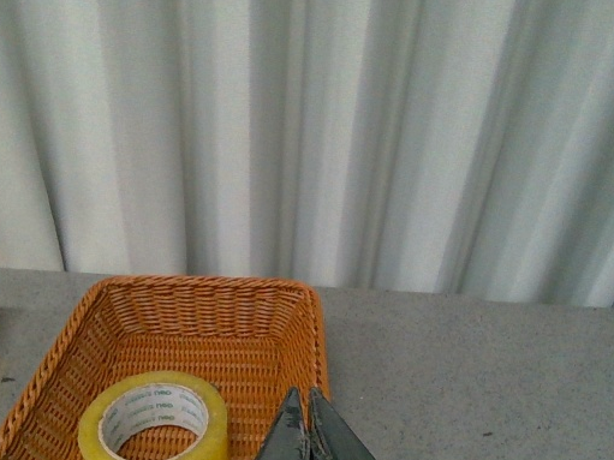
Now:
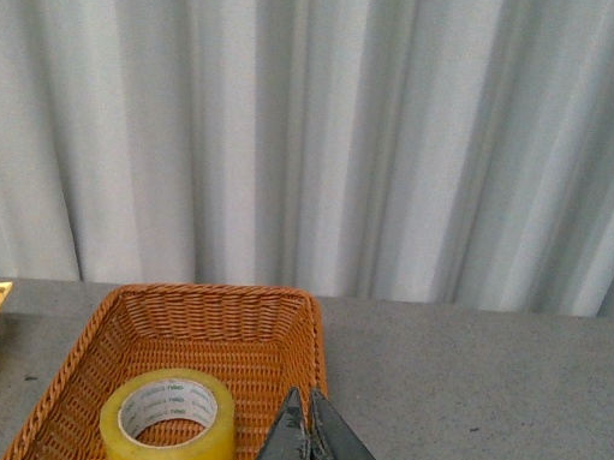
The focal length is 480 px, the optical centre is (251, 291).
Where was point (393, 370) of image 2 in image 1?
[398, 368]
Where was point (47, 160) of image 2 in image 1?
[24, 141]
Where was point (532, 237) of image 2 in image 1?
[547, 223]
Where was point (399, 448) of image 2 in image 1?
[407, 456]
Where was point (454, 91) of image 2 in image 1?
[467, 65]
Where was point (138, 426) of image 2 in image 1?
[122, 435]
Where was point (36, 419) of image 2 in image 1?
[7, 432]
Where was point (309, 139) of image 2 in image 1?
[308, 118]
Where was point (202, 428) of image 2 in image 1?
[193, 436]
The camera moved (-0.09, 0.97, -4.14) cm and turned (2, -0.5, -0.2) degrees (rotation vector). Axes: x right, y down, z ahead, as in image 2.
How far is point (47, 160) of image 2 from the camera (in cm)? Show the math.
Match in image 1: (24, 141)
Lens distortion: small
Corrected for the turn = (24, 141) rotated by (-2, 0.5, 0.2) degrees = (32, 159)
Shift in x = 32 - 47 = -15 px
Pixels from centre = 32 - 251 = -219 px
Depth = (focal length · move right - pixels from centre · move ahead) / shift = (480 · (-0.09) - (-219) · (-4.14)) / (-15) = (-43.2 - 906.66) / (-15) = -949.86 / (-15) = 63.3 cm
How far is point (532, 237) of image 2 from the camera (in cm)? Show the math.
Match in image 1: (547, 223)
Lens distortion: small
Corrected for the turn = (547, 223) rotated by (-2, 0.5, 0.2) degrees = (552, 241)
Shift in x = 552 - 532 = 20 px
Pixels from centre = 552 - 251 = 301 px
Depth = (focal length · move right - pixels from centre · move ahead) / shift = (480 · (-0.09) - 301 · (-4.14)) / 20 = (-43.2 - (-1246.14)) / 20 = 1202.94 / 20 = 60.1 cm
